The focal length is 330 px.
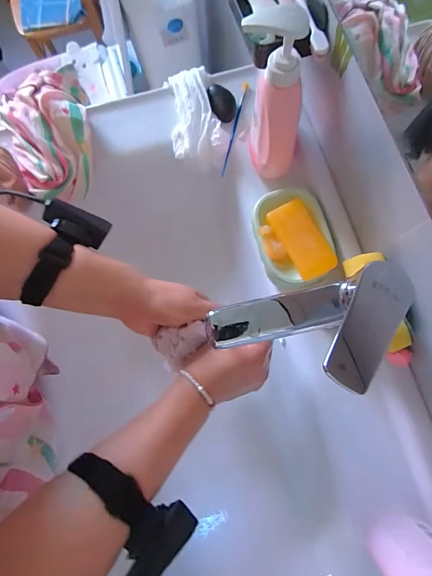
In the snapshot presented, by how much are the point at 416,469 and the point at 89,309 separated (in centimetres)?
42.5

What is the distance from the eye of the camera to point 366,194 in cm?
40.4

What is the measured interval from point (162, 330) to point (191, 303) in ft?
0.169

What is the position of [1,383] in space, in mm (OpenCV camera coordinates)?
(-183, 80, 294)

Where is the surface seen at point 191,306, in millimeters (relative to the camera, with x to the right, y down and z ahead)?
(-27, 19, 363)

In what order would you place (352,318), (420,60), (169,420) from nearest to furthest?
(352,318), (169,420), (420,60)

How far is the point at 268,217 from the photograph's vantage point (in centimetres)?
43.0

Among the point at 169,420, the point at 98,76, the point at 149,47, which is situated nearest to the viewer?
the point at 169,420

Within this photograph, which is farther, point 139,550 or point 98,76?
point 98,76

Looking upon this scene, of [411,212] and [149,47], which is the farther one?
[149,47]

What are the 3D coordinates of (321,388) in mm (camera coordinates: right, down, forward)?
(152, 142, 481)

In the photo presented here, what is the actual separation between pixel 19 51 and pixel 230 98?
174.3 cm

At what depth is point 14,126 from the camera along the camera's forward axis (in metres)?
0.444

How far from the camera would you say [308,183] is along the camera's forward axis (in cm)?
45.9

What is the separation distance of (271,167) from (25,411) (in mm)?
405

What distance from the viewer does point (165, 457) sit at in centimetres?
32.8

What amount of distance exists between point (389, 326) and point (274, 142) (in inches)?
11.98

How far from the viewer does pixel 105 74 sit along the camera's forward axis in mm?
1058

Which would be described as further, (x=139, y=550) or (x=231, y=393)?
(x=231, y=393)

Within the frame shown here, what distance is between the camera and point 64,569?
0.260 m

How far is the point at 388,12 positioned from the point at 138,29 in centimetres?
67.5

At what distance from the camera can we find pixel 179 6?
64.7 cm

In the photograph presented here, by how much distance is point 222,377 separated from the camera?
36.3 centimetres
